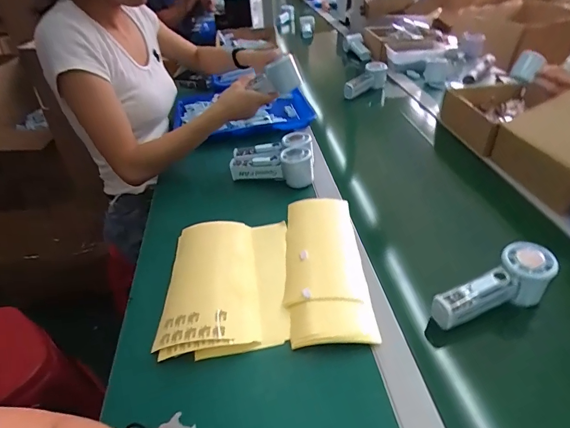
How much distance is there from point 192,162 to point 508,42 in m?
1.45

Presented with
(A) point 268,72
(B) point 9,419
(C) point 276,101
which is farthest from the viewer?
(C) point 276,101

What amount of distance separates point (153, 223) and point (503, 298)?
0.51 m

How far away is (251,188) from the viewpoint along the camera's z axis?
2.387 ft

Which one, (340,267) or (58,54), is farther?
(58,54)

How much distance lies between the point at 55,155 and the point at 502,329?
1366 millimetres

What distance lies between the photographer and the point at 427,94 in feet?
3.69

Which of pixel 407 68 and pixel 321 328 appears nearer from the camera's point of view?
pixel 321 328

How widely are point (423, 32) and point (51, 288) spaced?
158.0 cm

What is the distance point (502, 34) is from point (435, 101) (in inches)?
29.57

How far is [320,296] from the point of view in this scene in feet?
1.58

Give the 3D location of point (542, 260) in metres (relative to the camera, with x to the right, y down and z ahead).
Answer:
(0.310, 0.056, 0.460)

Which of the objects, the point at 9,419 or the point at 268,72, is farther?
the point at 268,72

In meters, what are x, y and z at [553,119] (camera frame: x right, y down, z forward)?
(0.470, -0.165, 0.671)

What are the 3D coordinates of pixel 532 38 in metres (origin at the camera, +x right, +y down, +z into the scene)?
(0.997, -0.705, 1.547)

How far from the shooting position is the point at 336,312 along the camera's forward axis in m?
0.46

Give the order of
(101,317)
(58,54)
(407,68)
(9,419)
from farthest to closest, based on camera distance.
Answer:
(101,317)
(407,68)
(58,54)
(9,419)

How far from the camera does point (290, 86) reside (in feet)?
2.59

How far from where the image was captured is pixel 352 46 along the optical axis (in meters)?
1.46

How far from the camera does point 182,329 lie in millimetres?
460

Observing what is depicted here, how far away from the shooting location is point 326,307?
0.47m

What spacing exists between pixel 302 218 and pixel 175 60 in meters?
0.79

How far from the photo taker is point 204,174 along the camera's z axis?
762 millimetres
